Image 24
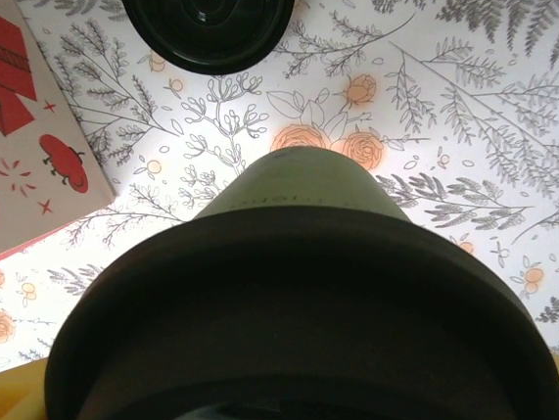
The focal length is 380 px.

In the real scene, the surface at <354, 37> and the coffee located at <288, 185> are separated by nineteen centimetres, point to point.
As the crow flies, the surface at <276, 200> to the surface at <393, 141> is twenty centimetres.
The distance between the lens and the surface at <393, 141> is twenty-five centimetres.
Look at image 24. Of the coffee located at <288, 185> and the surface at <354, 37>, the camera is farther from the surface at <354, 37>.
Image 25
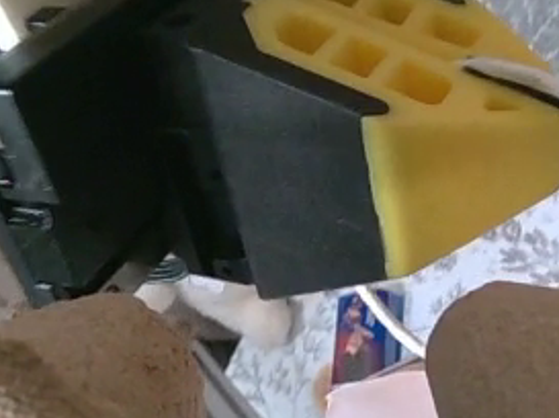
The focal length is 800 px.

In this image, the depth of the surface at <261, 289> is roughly seventeen centimetres.
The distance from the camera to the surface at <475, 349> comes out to nine centimetres.
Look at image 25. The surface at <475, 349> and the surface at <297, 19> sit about eight centimetres from each other.
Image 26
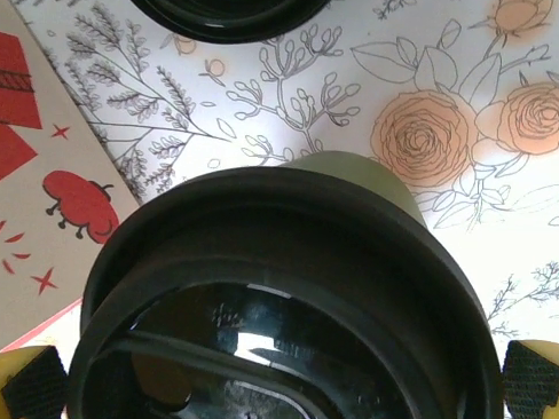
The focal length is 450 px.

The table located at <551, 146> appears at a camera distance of sixteen centimetres.
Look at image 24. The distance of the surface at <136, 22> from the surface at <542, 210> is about twenty-eight centimetres.
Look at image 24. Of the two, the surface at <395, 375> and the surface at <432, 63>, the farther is the surface at <432, 63>.
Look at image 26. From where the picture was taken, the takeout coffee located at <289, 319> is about eight centimetres away.
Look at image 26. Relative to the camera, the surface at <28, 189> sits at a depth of seventeen centimetres.
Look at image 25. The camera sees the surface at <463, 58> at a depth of fifteen centimetres.
